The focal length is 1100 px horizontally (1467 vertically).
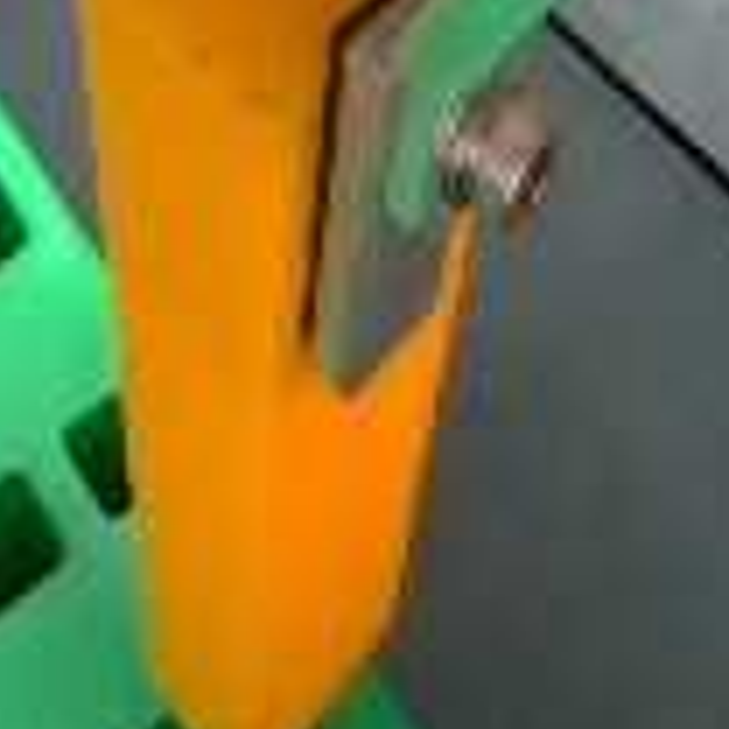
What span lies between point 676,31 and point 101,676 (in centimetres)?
29.5

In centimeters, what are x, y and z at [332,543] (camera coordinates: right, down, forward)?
(-0.6, 2.3, 18.8)

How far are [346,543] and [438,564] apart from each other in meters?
0.160

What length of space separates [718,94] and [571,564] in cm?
15.9

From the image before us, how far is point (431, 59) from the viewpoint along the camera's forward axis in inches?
4.36

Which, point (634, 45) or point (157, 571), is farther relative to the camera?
point (634, 45)

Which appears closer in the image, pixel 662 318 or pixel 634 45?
pixel 662 318

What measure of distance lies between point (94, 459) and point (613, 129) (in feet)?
0.767

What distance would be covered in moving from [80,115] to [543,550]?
0.697 ft

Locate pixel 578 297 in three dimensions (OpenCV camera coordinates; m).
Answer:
(0.074, -0.017, 0.405)

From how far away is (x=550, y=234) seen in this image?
1.368ft

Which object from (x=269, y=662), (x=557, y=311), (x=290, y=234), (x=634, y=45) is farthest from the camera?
(x=634, y=45)

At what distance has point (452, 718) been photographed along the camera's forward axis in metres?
0.326

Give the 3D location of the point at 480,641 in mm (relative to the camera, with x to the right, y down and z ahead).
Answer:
(34, 63, 338)

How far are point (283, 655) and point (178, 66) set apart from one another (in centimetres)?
10.2

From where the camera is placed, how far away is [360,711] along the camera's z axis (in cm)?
27.0

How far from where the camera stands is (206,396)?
0.149m

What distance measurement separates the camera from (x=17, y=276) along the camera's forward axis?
31.8cm

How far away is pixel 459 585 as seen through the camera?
0.346 m

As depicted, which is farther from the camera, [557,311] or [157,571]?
[557,311]

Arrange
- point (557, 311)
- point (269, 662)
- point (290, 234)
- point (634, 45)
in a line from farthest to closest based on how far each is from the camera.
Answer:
point (634, 45) → point (557, 311) → point (269, 662) → point (290, 234)

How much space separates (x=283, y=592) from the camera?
0.182 meters

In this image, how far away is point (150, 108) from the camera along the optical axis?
4.93 inches
